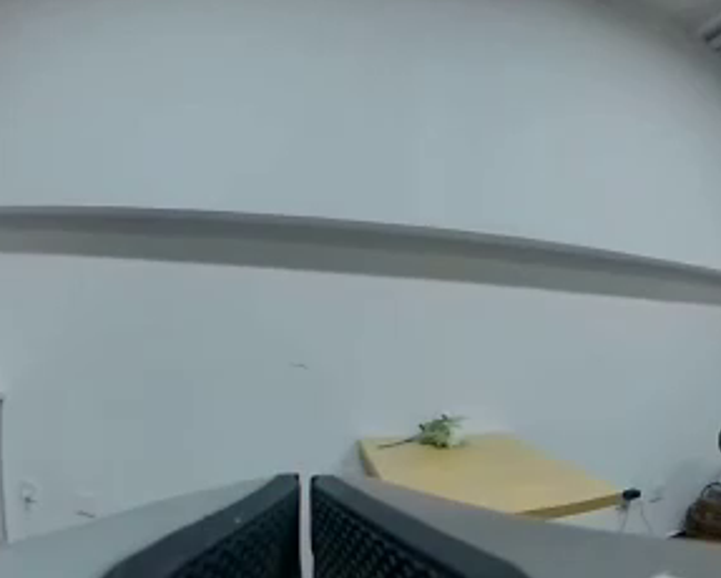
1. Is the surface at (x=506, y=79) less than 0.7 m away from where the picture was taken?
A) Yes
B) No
B
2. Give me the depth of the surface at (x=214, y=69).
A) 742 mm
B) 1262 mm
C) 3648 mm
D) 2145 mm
B
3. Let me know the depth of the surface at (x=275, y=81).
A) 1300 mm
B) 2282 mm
A
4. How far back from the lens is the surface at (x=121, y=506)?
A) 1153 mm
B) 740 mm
A
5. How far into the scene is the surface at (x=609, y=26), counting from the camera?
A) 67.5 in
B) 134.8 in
A
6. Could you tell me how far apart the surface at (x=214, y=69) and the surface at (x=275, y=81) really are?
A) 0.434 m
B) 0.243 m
B
